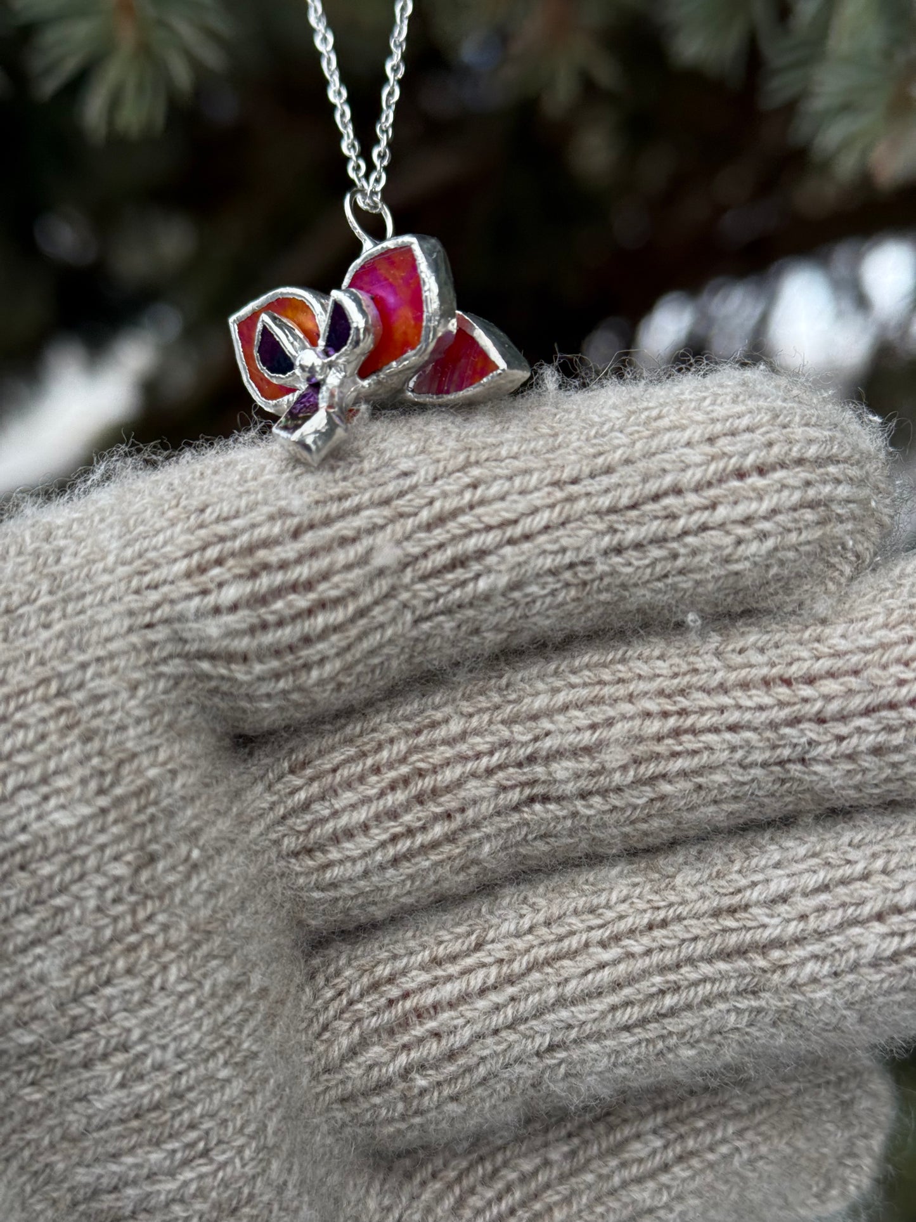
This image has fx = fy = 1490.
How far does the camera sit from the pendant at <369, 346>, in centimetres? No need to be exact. 16 centimetres from the camera.
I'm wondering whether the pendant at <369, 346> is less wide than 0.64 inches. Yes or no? No
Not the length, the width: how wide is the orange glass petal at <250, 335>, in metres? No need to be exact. Around 0.01 metres, I'd say.
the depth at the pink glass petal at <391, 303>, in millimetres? It's roughly 163 millimetres from the lens.
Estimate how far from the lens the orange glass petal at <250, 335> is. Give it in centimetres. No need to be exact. About 17 centimetres from the camera.
